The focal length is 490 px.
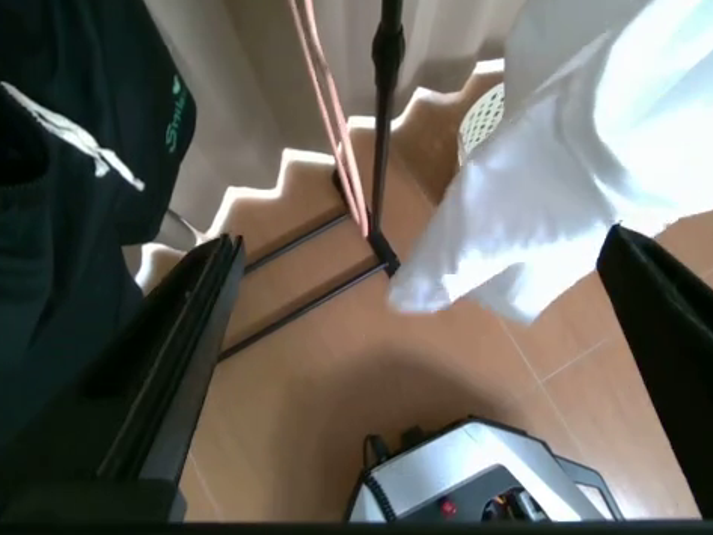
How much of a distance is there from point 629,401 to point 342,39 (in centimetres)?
109.2

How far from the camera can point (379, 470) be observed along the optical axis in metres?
0.953

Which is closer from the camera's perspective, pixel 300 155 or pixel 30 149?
pixel 30 149

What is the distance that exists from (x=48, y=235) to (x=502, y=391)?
107.7 centimetres

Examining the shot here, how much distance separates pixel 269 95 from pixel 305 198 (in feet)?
1.154

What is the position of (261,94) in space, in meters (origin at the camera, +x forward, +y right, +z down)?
(1.009, -0.190, -0.352)

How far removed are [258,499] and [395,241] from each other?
2.344 feet

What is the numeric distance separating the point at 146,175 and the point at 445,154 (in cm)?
93.1

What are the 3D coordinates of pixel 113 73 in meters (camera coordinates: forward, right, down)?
(0.473, -0.226, -0.183)

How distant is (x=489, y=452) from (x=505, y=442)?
39 mm

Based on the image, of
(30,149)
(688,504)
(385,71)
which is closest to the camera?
(30,149)

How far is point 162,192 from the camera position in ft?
2.128

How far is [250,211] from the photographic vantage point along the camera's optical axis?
4.338 ft

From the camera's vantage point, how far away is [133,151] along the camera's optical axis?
53.0cm

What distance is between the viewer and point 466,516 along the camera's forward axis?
926 mm

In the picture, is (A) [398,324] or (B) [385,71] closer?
(B) [385,71]

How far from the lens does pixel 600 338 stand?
123.7 cm

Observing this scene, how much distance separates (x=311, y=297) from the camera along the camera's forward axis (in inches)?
49.95

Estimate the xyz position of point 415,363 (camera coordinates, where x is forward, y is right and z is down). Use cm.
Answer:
(123.4, 15.1, 24.2)

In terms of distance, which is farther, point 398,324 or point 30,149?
point 398,324

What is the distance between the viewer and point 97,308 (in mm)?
577

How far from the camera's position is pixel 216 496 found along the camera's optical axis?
1.178 meters

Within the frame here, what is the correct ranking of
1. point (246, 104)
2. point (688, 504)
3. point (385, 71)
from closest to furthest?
point (385, 71)
point (246, 104)
point (688, 504)
